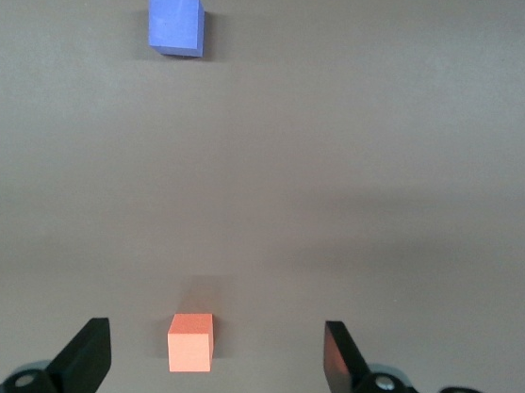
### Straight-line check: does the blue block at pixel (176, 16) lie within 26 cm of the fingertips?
no

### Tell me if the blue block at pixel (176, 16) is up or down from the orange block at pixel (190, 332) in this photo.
up

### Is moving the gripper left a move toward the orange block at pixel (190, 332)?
yes

